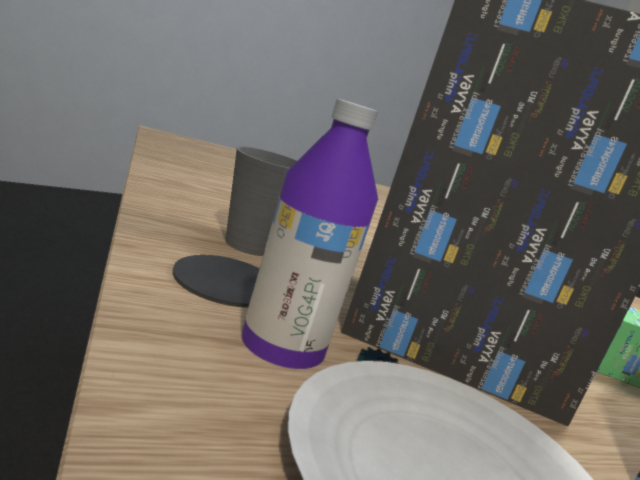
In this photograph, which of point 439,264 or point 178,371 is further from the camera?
point 439,264

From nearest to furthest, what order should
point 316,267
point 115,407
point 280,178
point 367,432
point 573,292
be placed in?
point 115,407, point 367,432, point 316,267, point 573,292, point 280,178

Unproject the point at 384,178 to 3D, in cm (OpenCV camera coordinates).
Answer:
(46.0, -43.8, 365.1)

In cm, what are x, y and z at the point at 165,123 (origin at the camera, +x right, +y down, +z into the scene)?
(-78.9, -59.5, 261.4)

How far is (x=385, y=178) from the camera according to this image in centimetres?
365.7

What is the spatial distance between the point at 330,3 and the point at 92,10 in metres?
1.268

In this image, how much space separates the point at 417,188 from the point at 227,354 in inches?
7.60

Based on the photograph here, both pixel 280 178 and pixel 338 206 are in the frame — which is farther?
pixel 280 178

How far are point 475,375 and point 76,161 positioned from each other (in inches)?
96.46

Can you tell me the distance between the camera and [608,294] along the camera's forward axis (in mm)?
383

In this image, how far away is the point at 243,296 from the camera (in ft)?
1.484

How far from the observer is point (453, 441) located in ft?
1.109

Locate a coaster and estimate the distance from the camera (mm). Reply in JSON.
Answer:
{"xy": [217, 278], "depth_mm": 472}

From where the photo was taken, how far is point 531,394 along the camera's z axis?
41.4 centimetres

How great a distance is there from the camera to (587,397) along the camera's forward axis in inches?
18.69

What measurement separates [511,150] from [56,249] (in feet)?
5.907

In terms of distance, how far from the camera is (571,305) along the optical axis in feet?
1.285

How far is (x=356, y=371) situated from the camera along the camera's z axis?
0.362 m
